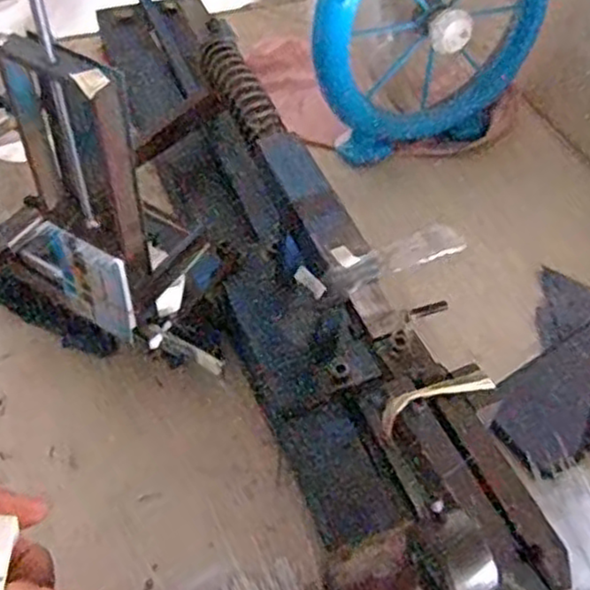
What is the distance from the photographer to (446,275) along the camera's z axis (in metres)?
0.62

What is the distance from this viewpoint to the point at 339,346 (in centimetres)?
49.0

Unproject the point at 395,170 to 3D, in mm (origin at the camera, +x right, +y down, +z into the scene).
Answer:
(100, -124, 699)

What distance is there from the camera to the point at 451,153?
27.95 inches

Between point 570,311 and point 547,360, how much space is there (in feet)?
0.20

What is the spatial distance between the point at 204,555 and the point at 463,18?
0.48 m

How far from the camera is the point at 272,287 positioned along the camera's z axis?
0.52 metres

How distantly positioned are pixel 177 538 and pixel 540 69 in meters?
0.59

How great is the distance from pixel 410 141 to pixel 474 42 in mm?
138

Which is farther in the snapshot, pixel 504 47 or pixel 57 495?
pixel 504 47

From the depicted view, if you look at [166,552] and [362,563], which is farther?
[166,552]

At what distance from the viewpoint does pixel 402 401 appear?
345 mm

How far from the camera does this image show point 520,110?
0.75 m

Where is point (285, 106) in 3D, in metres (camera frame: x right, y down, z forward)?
(-0.010, -0.205, 0.764)

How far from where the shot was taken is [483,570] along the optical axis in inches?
11.92

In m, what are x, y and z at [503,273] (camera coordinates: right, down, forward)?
(0.184, -0.019, 0.624)

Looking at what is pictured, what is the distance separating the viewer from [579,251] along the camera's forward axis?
633 millimetres

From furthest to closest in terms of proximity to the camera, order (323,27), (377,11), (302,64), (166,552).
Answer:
1. (302,64)
2. (377,11)
3. (323,27)
4. (166,552)

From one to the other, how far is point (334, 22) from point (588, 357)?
35.0 centimetres

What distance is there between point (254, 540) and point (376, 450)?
0.10 m

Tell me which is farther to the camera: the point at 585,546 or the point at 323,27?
the point at 323,27

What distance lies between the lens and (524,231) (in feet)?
2.13

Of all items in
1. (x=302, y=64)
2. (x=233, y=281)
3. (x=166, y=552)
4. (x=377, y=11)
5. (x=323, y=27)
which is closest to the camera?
(x=166, y=552)
